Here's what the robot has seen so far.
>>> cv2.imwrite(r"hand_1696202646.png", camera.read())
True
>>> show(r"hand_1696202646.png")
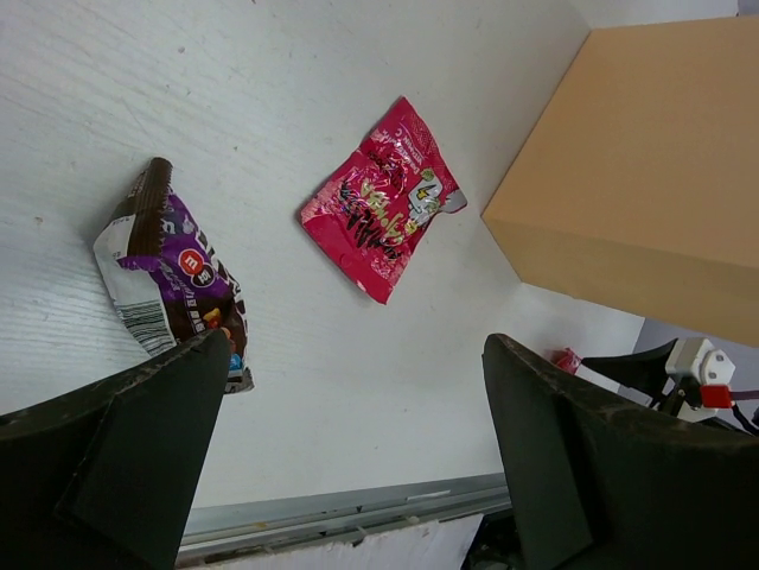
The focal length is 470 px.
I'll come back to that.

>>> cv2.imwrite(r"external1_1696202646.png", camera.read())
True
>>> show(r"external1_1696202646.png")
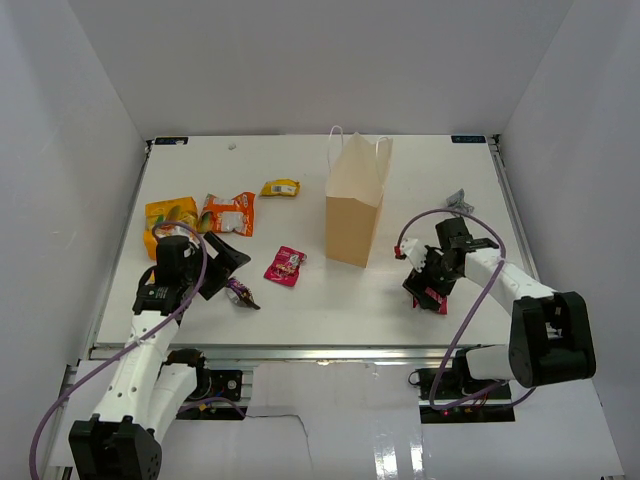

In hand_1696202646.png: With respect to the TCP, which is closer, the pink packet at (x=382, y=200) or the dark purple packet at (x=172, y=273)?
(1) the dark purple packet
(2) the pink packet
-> (1)
